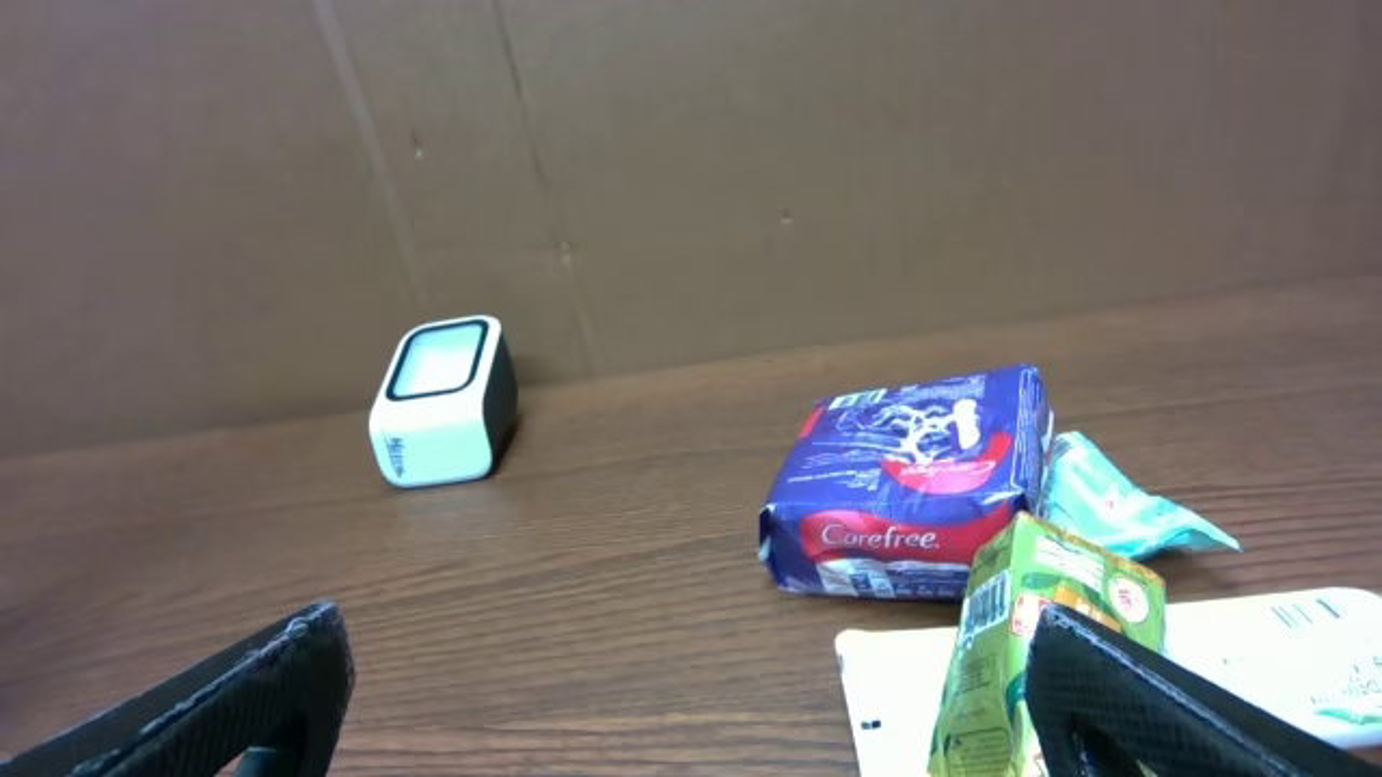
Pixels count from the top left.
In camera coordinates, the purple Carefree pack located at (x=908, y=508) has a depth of 30.3 cm.
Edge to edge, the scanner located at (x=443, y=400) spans 10.7 cm.
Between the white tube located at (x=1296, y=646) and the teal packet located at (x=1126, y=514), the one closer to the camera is the white tube.
